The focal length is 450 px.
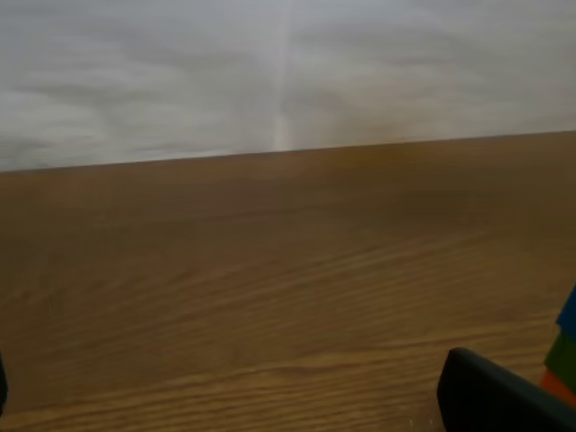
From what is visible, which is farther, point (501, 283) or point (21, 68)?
point (21, 68)

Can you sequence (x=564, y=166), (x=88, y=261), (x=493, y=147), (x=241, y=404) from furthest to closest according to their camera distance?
(x=493, y=147) > (x=564, y=166) > (x=88, y=261) > (x=241, y=404)

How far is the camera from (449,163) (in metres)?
0.701

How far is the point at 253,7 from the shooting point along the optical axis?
1.896ft

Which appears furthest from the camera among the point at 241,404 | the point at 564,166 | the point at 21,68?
the point at 564,166

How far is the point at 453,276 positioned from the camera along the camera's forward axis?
451 mm

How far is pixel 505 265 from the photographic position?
0.477 metres

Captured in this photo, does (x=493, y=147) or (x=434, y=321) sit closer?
(x=434, y=321)

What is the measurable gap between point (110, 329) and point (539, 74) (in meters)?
0.782

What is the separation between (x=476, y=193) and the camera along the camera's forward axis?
2.031 ft

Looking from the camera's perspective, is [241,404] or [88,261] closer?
[241,404]

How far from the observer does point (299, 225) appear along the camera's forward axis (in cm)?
50.7

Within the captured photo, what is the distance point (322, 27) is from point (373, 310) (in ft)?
1.340

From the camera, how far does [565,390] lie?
0.259m

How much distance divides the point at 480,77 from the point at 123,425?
0.726 meters

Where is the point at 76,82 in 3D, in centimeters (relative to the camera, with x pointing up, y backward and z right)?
(17.0, -53.9, -27.0)

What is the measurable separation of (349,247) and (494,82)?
0.470m

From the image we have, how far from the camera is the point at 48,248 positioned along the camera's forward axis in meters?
0.416

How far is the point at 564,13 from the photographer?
75.8 centimetres

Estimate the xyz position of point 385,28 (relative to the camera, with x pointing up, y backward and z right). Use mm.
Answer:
(265, -662, 135)

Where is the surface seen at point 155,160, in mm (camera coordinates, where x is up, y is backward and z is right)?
(79, -624, -189)

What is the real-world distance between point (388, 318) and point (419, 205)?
0.738 ft

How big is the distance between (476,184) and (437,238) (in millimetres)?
173
